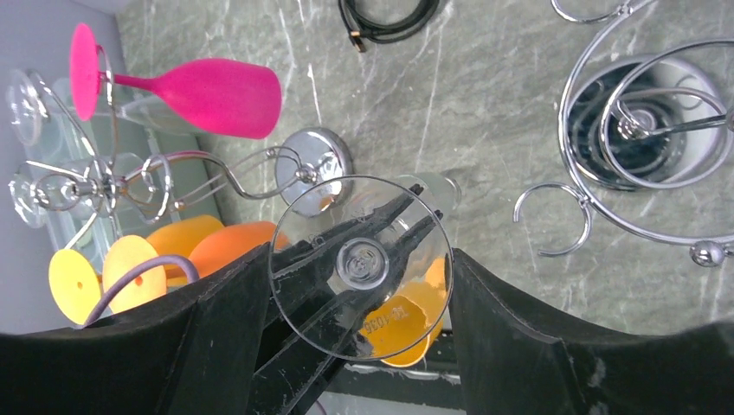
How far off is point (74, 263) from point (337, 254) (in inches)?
12.93

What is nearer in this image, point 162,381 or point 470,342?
point 162,381

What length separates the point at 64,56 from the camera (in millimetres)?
771

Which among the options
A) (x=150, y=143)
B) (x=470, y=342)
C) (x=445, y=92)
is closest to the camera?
(x=470, y=342)

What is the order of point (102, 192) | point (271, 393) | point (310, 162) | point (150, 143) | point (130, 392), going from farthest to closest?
point (150, 143)
point (310, 162)
point (102, 192)
point (271, 393)
point (130, 392)

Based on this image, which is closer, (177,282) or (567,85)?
(177,282)

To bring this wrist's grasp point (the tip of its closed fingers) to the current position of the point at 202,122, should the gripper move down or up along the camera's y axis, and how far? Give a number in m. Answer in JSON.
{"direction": "up", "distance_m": 0.102}

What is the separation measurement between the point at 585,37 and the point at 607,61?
3.7 cm

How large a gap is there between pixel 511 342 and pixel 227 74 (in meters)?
0.37

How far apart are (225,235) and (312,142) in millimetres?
248

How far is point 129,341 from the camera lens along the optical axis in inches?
2.37

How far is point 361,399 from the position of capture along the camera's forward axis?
633 millimetres

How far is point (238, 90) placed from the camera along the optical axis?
372 mm

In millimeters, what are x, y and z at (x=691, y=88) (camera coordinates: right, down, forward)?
(326, -120, 382)

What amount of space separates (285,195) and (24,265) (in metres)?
0.50

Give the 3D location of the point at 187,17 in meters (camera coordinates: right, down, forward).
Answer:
(-0.364, -0.367, 0.726)

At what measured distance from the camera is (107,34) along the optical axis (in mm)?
851

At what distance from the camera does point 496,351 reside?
0.09 m

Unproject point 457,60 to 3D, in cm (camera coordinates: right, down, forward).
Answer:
(11.0, -19.0, 49.1)

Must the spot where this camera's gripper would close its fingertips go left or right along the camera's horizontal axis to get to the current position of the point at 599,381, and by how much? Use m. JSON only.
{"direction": "right", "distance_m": 0.037}

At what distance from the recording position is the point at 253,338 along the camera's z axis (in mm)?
121

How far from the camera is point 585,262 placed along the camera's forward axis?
448 mm

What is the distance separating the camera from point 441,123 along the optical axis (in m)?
0.51

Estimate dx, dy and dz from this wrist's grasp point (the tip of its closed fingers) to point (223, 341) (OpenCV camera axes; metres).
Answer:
(-0.034, 0.017, -0.051)

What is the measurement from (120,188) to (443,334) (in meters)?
0.44

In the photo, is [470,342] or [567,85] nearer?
[470,342]

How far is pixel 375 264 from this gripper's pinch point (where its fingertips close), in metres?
0.02
